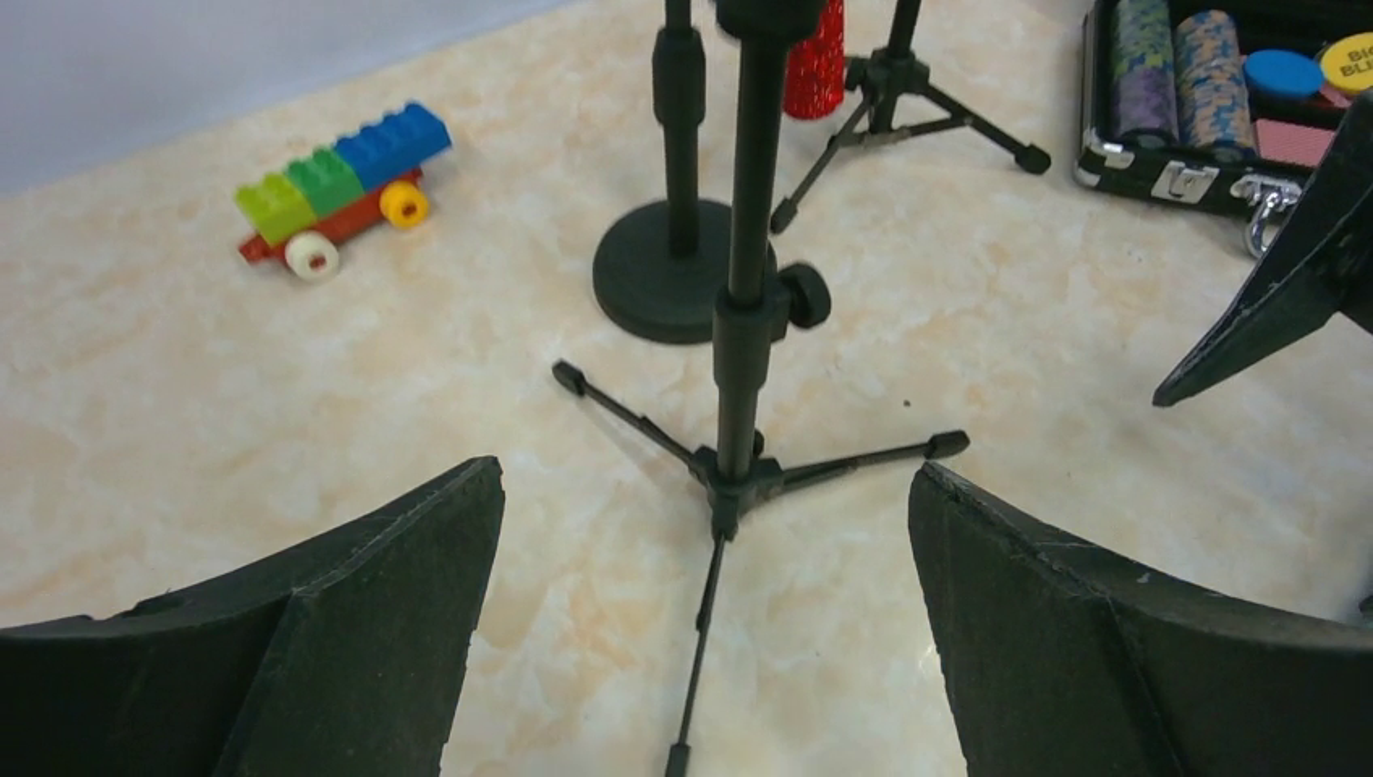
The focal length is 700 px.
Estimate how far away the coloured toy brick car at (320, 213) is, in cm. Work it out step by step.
True span ≈ 12.2 cm
Edge pixels: (242, 253), (426, 161)
Apparent span = √((426 - 242)² + (253 - 161)²) = 206 px
Distance = focal length × true span / apparent span = 700 × 12.2 / 206 = 41.5 cm
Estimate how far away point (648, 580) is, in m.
0.320
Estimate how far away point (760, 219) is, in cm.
18.1
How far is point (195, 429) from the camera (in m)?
0.371
